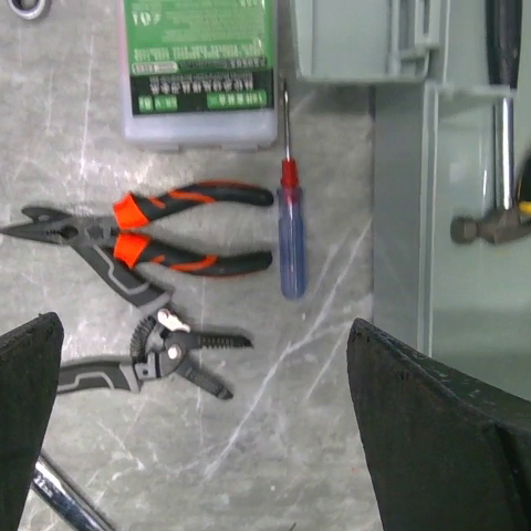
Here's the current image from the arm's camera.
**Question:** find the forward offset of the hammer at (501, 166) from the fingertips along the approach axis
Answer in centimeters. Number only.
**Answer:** 15.4

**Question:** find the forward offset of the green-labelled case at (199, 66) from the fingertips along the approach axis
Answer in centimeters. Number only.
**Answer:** 15.6

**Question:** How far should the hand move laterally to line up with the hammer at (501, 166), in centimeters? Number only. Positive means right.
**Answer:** 17.5

